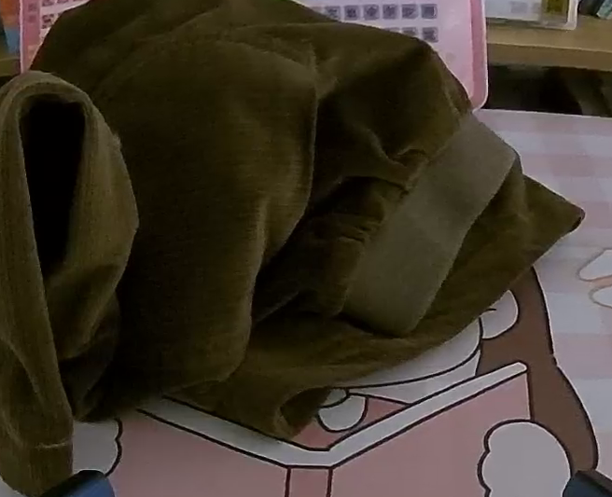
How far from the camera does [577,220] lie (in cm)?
29.8

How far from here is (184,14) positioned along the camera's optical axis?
0.844 ft

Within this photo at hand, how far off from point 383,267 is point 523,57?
25.7cm

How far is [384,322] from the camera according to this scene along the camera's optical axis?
254mm

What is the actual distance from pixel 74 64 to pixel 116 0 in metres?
0.031

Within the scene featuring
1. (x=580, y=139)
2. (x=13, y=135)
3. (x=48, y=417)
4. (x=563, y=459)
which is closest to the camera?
(x=13, y=135)

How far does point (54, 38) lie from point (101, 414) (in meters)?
0.156

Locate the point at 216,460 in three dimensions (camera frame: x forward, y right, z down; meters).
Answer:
(0.230, -0.031, 0.072)

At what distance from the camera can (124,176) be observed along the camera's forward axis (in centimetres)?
19.6

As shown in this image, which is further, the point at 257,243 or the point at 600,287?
the point at 600,287

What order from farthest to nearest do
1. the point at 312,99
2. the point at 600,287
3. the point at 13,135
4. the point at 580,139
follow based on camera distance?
the point at 580,139
the point at 600,287
the point at 312,99
the point at 13,135

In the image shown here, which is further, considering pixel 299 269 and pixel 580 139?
pixel 580 139

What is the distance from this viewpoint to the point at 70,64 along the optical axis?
267mm

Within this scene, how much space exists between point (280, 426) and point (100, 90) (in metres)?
0.139

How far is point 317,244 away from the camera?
25.1 centimetres

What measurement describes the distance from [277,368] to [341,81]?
11.2cm

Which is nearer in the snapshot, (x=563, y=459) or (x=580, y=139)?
(x=563, y=459)

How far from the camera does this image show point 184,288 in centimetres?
23.3

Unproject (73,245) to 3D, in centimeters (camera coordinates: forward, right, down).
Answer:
(18.9, -6.6, -0.2)

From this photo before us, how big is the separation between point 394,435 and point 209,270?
0.085 m

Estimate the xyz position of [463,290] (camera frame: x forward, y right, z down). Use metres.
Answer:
(0.267, 0.061, 0.016)

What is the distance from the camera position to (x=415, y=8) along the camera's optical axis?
41.8 centimetres

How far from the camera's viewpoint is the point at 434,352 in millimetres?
265
